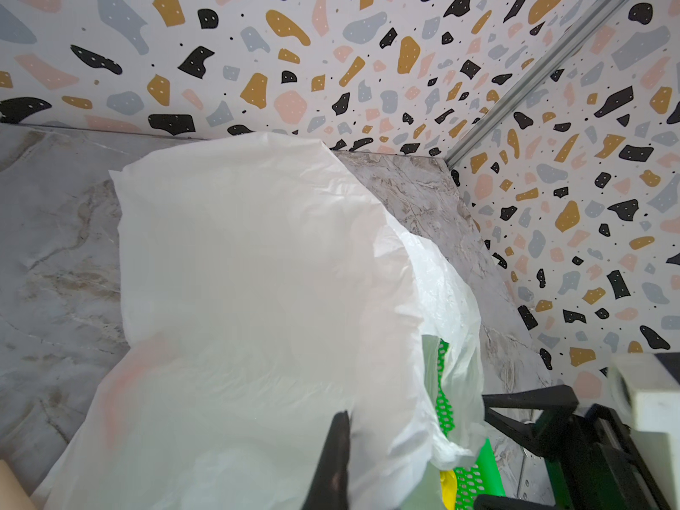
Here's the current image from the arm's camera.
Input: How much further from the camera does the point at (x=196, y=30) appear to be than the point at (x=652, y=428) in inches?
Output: 8
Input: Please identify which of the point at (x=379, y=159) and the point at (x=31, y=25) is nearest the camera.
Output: point at (x=31, y=25)
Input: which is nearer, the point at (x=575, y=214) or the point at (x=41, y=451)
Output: point at (x=41, y=451)
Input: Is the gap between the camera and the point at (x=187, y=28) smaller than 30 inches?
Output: yes
